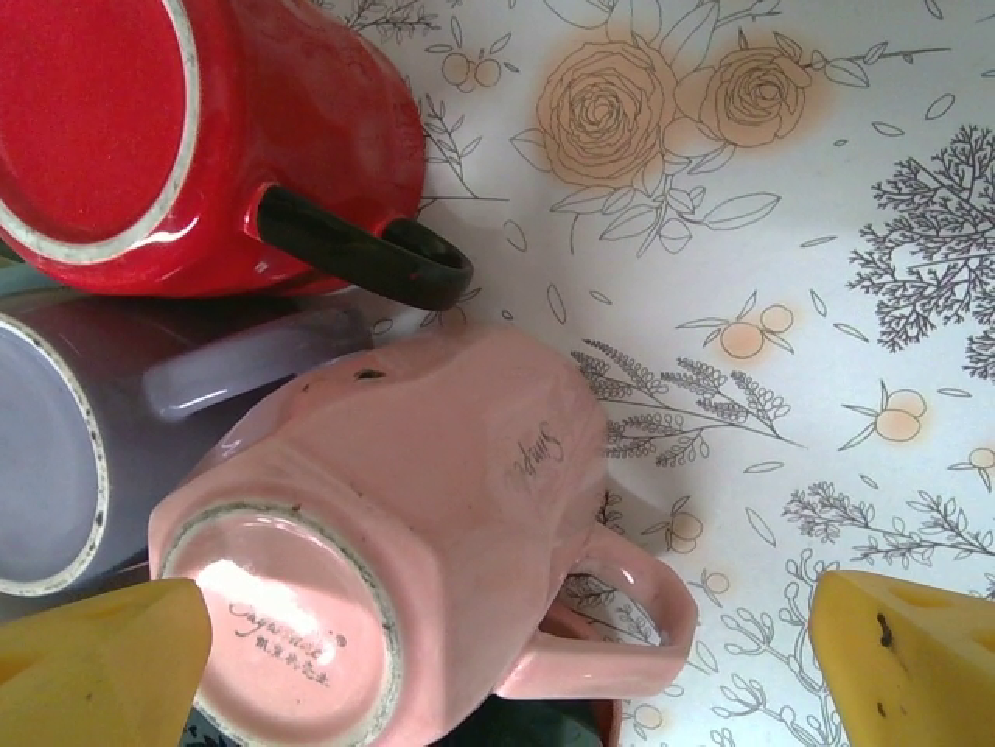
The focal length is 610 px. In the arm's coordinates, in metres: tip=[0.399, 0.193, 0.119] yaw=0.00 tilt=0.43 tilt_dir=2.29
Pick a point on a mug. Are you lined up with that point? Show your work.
Mug: at (381, 536)
Going straight down, the gripper lands at: (540, 550)
Error right in the picture ≈ -0.018 m
Error up in the picture ≈ 0.011 m
Picture right, in the arm's axes = (cos(yaw), sin(yaw)) = (cos(0.00), sin(0.00)) = (1.000, 0.000)
Picture up, in the arm's axes = (-sin(yaw), cos(yaw)) = (0.000, 1.000)
Move = error right × picture right + error up × picture up = -0.018 × (1.000, 0.000) + 0.011 × (0.000, 1.000) = (-0.018, 0.011) m
Goal = tip + move = (0.399, 0.193) + (-0.018, 0.011) = (0.381, 0.204) m
Length of the move = √((-0.018)² + 0.011²) = 0.021 m
Lined up (within 0.02 m)? 0.021 ≥ 0.02, so no
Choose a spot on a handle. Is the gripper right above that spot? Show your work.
Handle: at (409, 265)
Going straight down, the gripper lands at: (540, 550)
Error right in the picture ≈ -0.039 m
Error up in the picture ≈ 0.056 m
Picture right, in the arm's axes = (cos(yaw), sin(yaw)) = (cos(0.00), sin(0.00)) = (1.000, 0.000)
Picture up, in the arm's axes = (-sin(yaw), cos(yaw)) = (0.000, 1.000)
Move = error right × picture right + error up × picture up = -0.039 × (1.000, 0.000) + 0.056 × (0.000, 1.000) = (-0.039, 0.056) m
Goal = tip + move = (0.399, 0.193) + (-0.039, 0.056) = (0.360, 0.249) m
Length of the move = √((-0.039)² + 0.056²) = 0.068 m
Lined up (within 0.02 m)? 0.068 ≥ 0.02, so no
